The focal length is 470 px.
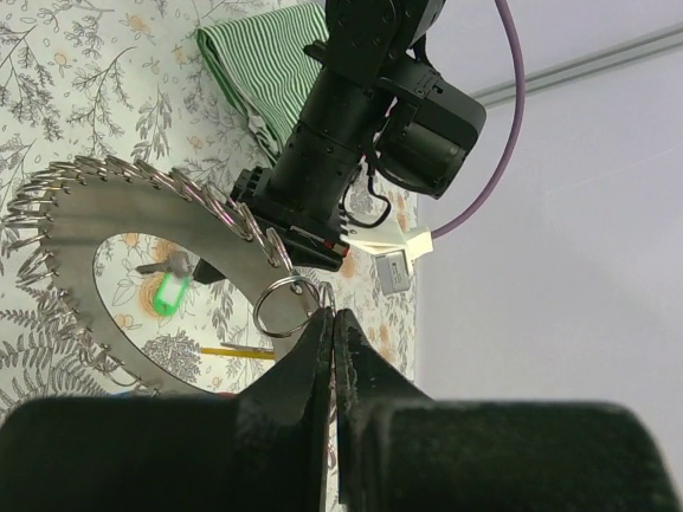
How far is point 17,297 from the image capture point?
30.6 cm

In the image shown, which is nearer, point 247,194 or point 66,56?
point 247,194

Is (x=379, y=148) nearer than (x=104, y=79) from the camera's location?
Yes

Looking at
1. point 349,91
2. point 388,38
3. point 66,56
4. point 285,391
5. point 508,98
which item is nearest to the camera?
point 285,391

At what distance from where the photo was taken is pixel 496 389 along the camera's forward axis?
749 mm

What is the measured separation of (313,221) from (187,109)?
0.687 ft

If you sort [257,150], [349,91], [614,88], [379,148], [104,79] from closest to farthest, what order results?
[349,91]
[379,148]
[104,79]
[257,150]
[614,88]

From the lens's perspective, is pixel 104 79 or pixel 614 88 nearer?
pixel 104 79

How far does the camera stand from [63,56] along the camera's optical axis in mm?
357

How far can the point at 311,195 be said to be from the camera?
0.337 meters

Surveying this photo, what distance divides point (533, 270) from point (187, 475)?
0.823 meters

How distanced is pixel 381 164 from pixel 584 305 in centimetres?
54.4

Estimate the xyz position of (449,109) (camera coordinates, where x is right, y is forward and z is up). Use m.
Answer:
(0.070, 0.301, 0.095)

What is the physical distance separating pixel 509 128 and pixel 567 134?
110 mm

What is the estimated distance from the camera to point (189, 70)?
18.36 inches

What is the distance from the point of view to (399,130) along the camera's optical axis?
31.0 centimetres

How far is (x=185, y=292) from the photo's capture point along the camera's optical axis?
16.63 inches

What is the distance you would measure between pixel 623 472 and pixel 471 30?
89.5cm

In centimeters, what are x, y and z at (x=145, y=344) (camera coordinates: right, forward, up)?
(-16.2, 38.0, -7.3)

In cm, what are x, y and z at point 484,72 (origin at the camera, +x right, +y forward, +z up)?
(27.4, 88.7, 35.1)

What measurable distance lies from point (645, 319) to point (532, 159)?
341 millimetres

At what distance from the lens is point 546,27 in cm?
78.3

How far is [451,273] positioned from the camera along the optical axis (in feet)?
2.835
